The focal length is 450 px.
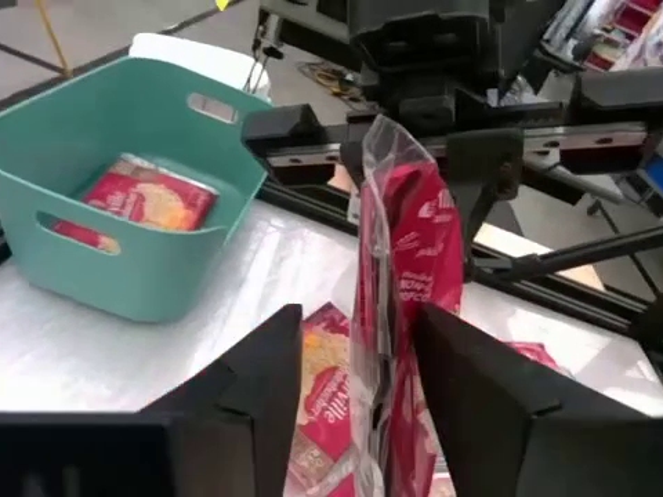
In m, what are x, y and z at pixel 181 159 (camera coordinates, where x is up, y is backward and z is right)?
(0.108, -0.537, -0.182)

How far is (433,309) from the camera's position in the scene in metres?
0.101

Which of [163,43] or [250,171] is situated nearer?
[250,171]

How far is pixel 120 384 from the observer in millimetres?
322

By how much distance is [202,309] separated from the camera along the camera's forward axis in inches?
15.74

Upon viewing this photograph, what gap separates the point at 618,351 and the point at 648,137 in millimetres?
502

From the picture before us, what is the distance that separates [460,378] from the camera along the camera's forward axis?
0.263 ft

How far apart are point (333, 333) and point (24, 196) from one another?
268mm

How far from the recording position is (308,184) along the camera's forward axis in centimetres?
26.3

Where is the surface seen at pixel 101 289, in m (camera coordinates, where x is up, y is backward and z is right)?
(-0.031, -0.334, -0.175)

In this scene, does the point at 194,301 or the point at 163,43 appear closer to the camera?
the point at 194,301

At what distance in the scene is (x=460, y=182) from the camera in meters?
0.189

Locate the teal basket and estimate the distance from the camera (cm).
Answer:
(123, 180), 44.2 cm

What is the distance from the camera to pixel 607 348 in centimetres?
57.7

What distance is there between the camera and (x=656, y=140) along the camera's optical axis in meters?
0.183

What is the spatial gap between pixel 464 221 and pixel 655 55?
16.191 feet

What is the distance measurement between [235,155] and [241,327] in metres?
0.219

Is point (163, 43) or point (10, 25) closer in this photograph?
point (163, 43)
